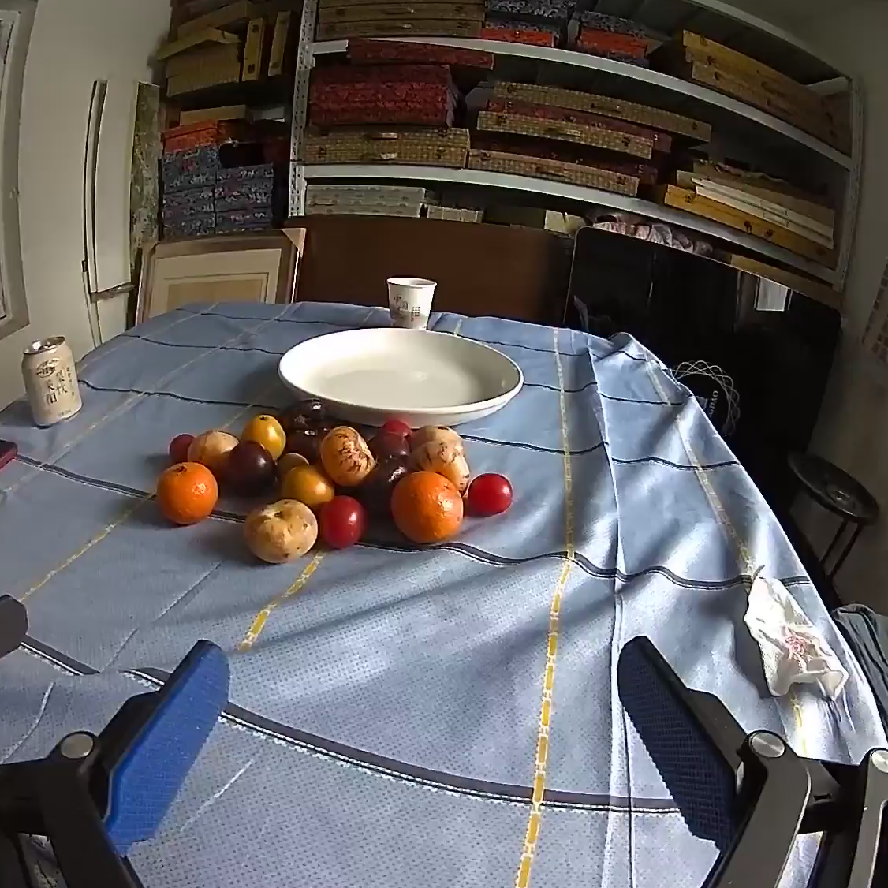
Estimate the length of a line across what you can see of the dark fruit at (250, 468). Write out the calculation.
Actual size ≈ 3.8 cm
Edge pixels: (242, 493), (259, 444)
Size in pixels = √((259 − 242)² + (493 − 444)²) = 52 px
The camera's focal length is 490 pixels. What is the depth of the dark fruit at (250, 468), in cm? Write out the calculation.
Depth = focal length × actual size / size in pixels = 490 × 3.8 / 52 = 35.8 cm
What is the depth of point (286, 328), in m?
0.700
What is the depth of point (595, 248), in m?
1.198
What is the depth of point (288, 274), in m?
1.392
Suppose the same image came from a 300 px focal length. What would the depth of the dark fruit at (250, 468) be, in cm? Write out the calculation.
Depth = focal length × actual size / size in pixels = 300 × 3.8 / 52 = 21.9 cm
